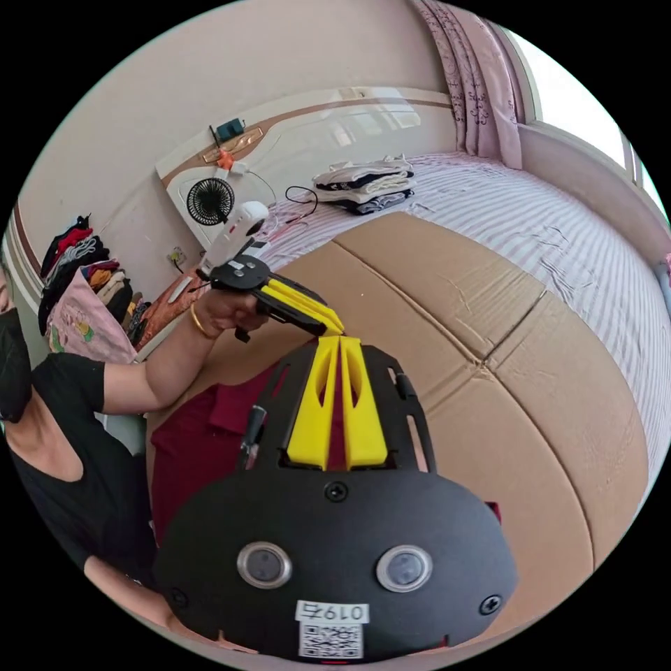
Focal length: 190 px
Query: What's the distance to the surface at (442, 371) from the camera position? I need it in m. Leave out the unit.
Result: 0.272
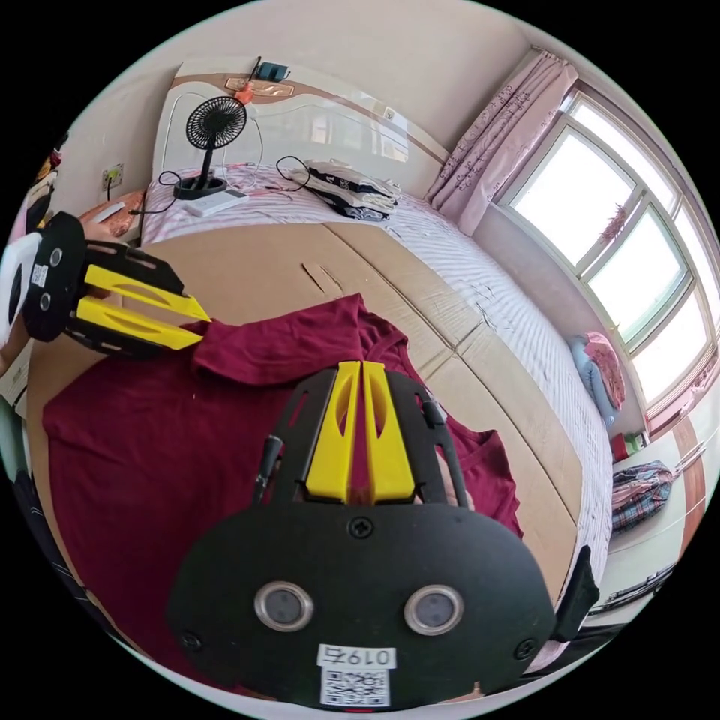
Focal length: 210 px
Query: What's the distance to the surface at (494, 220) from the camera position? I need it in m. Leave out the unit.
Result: 1.545
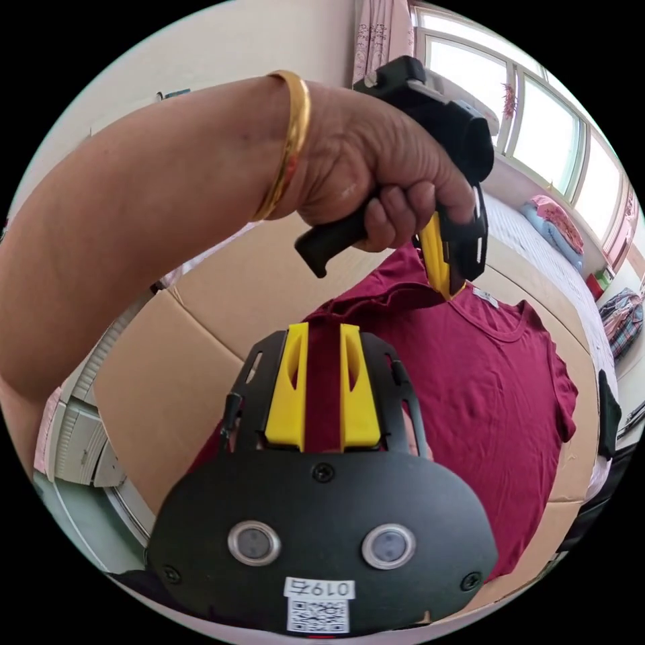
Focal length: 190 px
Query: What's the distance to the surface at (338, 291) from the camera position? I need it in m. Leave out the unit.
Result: 0.331
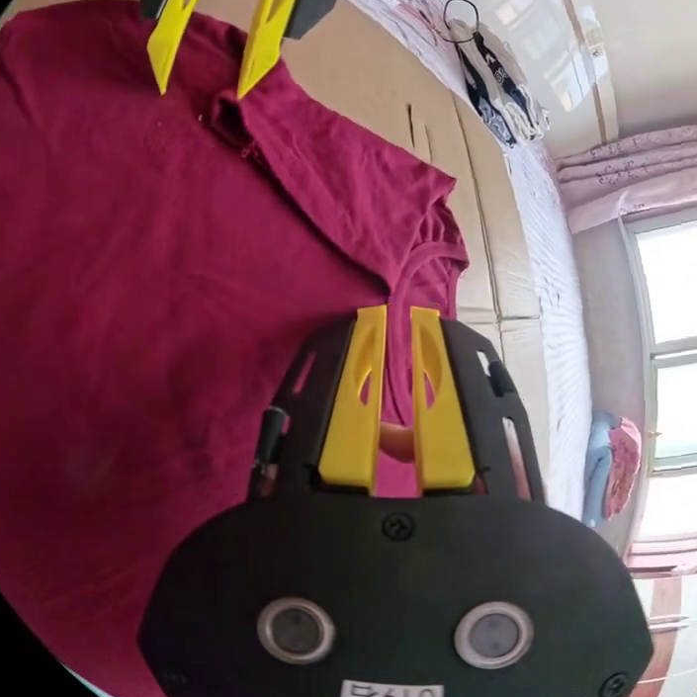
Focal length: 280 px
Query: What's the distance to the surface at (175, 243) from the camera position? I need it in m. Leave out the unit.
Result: 0.141
